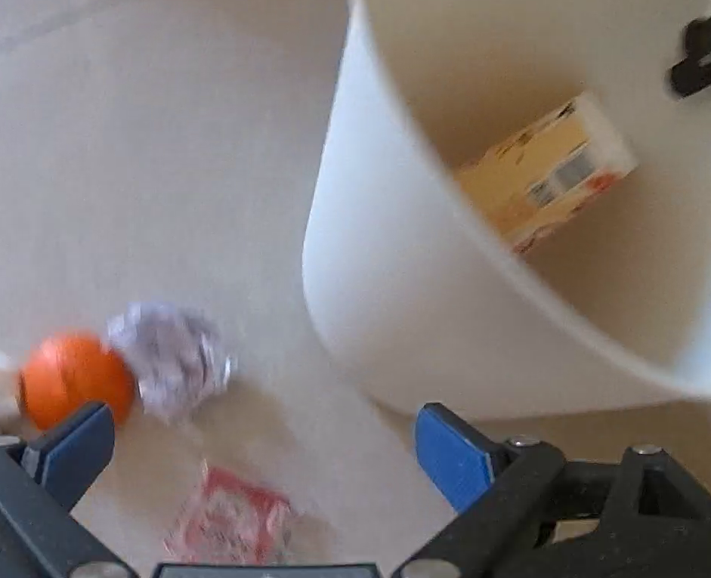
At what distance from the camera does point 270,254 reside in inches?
15.16

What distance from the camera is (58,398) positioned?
0.295 metres

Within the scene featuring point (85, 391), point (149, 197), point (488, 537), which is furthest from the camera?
point (149, 197)

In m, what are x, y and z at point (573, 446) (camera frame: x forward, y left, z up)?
(0.391, -0.168, -0.117)

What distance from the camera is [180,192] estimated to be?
1.270ft

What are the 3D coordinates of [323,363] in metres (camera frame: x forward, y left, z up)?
(0.369, 0.020, -0.049)

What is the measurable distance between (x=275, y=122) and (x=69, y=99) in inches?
6.78

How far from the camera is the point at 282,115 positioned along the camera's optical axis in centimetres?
41.8

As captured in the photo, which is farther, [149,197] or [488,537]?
[149,197]

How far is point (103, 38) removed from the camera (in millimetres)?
418

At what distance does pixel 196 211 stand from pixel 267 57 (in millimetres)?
151

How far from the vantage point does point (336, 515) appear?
1.120 ft

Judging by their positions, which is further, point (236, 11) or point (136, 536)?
point (236, 11)

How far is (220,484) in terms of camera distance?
33.1 centimetres

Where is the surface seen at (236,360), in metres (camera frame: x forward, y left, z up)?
(0.360, 0.077, -0.047)

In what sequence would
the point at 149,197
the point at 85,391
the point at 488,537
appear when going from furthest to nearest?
the point at 149,197
the point at 85,391
the point at 488,537

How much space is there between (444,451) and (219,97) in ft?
1.203

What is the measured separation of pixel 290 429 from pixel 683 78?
1.090ft

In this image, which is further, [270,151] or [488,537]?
[270,151]

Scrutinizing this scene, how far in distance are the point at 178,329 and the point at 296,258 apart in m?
0.096

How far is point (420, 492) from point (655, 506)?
284 millimetres

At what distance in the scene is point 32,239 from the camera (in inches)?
14.09

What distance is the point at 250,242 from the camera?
0.385 meters
